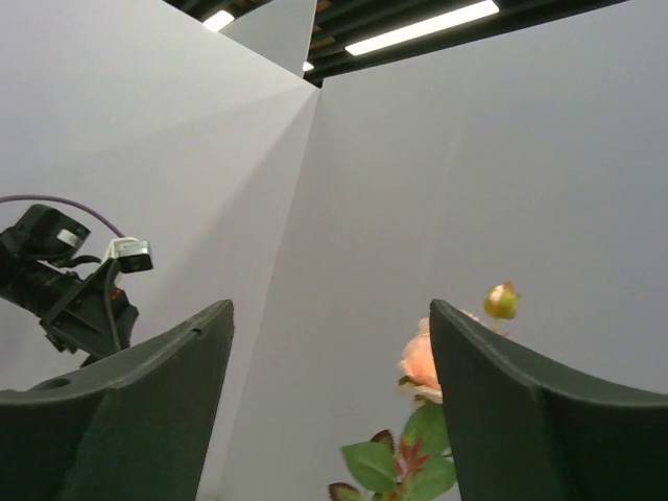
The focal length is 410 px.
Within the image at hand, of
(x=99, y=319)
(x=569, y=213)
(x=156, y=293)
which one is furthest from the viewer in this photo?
(x=156, y=293)

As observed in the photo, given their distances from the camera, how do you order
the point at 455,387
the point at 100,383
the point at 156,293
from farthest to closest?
the point at 156,293
the point at 455,387
the point at 100,383

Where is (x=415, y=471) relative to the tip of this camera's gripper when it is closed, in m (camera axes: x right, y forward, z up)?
(0.056, 0.123, -0.125)

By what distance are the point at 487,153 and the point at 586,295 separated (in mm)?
238

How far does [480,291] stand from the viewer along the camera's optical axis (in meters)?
0.548

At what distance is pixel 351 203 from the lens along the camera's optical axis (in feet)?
2.551

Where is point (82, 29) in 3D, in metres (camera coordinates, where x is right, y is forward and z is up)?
(-0.402, 0.648, 0.361)

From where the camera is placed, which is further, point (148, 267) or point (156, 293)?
point (156, 293)

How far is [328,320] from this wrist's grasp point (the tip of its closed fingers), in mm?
615

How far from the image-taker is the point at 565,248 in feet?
1.581

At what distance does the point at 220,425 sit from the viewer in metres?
0.890

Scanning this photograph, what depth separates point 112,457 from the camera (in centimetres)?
6.8

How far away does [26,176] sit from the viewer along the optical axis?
0.627m

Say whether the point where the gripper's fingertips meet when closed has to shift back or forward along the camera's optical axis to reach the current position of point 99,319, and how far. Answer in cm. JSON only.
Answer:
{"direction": "forward", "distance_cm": 29.5}

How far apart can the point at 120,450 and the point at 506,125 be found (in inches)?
24.12

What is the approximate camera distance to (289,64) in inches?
40.33

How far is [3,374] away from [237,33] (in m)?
1.136

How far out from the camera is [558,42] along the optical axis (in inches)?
21.41

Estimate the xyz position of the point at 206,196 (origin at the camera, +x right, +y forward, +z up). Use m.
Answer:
(-0.251, 0.802, 0.115)

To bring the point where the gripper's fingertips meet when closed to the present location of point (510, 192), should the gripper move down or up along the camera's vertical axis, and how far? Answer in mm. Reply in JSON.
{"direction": "up", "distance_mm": 103}

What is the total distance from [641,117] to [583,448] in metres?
0.535

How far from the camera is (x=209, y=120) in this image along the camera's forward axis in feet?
2.589

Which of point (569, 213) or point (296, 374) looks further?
point (296, 374)

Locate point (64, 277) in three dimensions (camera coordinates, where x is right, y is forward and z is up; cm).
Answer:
(-32.5, 48.9, -2.6)

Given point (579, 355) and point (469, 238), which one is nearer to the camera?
point (579, 355)

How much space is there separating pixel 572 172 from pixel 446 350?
465 millimetres

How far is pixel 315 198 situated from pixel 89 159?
0.415 metres
